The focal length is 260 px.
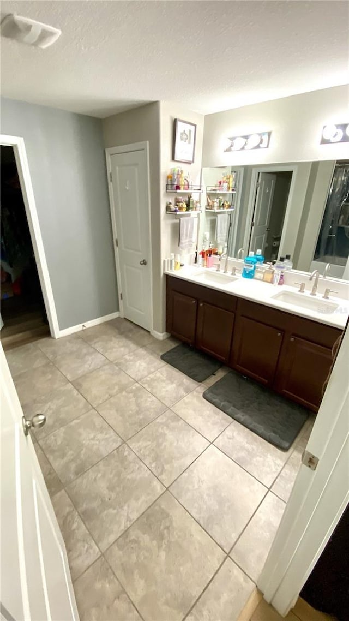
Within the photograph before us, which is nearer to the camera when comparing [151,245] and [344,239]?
[344,239]

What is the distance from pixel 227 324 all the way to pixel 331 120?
173 cm

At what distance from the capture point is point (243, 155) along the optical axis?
8.02ft

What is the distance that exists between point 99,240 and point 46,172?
2.80 feet

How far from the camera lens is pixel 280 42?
1.29 metres

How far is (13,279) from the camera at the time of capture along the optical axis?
3.92m

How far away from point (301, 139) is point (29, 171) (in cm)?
241

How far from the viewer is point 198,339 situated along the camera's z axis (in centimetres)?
273

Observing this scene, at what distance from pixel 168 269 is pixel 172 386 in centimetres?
121

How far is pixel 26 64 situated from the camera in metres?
1.54

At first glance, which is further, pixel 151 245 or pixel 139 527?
pixel 151 245

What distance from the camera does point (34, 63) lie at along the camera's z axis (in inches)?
60.3

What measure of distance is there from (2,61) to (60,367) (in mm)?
2312

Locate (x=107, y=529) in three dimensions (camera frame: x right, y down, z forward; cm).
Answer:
(-36, 117, 138)

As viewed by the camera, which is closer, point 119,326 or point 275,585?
point 275,585

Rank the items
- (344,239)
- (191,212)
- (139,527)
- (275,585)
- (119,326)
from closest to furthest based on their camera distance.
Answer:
(275,585) < (139,527) < (344,239) < (191,212) < (119,326)

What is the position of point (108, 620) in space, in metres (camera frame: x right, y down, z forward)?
(-0.28, 1.30, 1.08)

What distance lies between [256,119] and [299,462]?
2774mm

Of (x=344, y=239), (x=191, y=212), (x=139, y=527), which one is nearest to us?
(x=139, y=527)

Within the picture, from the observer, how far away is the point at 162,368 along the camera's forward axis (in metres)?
2.61

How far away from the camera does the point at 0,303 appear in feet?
12.6

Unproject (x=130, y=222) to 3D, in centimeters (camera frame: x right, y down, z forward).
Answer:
(-49, -98, 290)

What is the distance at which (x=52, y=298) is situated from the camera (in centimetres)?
292
